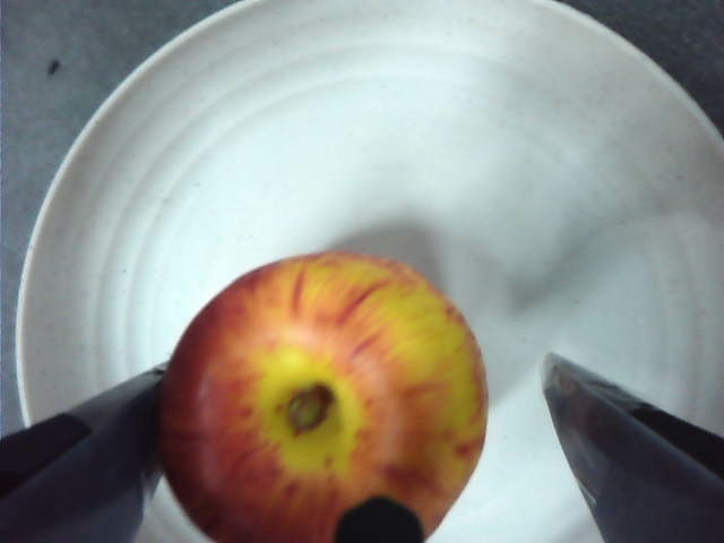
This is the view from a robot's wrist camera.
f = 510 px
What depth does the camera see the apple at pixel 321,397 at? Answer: 9.4 cm, roughly.
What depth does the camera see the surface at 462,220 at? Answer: 14.6 cm, roughly.
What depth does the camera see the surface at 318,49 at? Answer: 13.2 cm, roughly.
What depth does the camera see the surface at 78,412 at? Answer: 9.6 cm, roughly.
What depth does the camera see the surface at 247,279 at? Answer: 10.0 cm, roughly.
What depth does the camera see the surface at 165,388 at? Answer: 10.0 cm, roughly.
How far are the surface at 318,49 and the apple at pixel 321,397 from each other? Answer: It's about 9.0 cm.
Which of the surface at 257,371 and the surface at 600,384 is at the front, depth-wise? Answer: The surface at 257,371, by the look of it.
